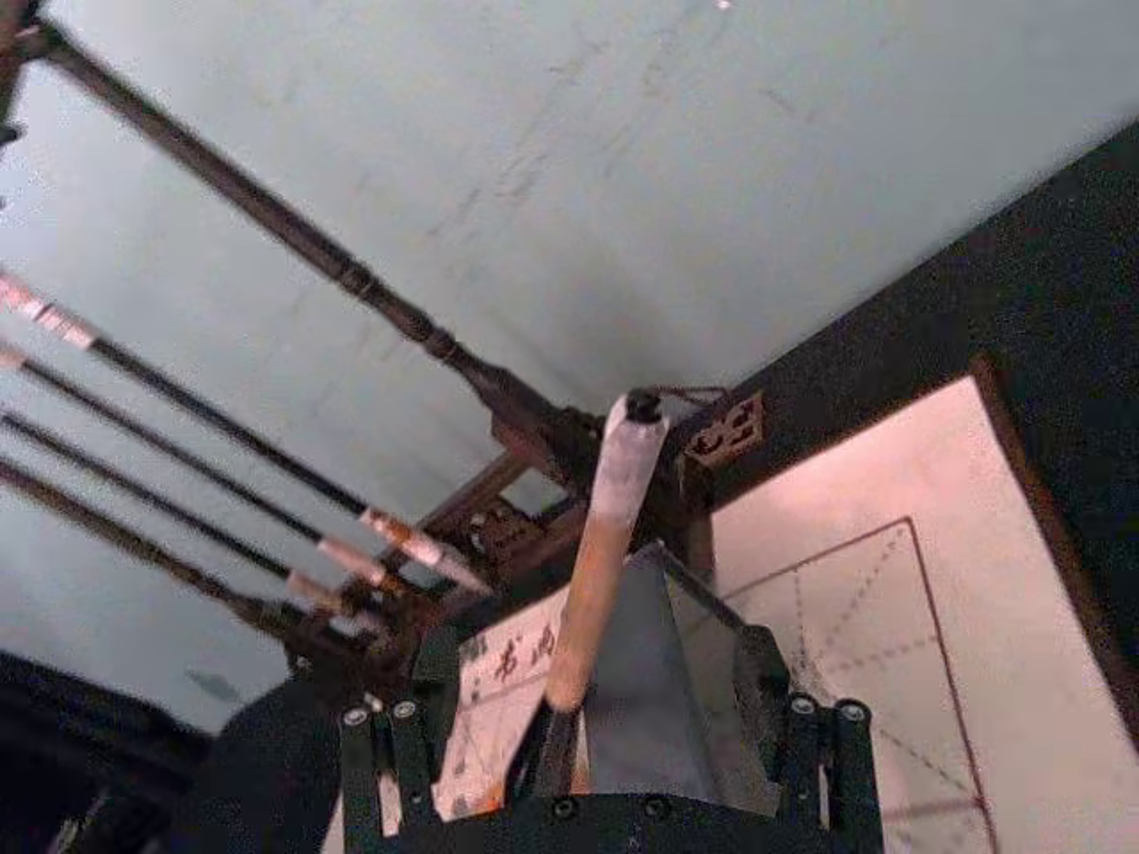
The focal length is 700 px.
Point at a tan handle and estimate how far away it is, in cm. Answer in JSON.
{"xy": [607, 538], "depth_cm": 18.8}
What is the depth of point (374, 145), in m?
0.348
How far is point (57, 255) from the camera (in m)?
0.425
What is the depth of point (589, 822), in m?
0.099
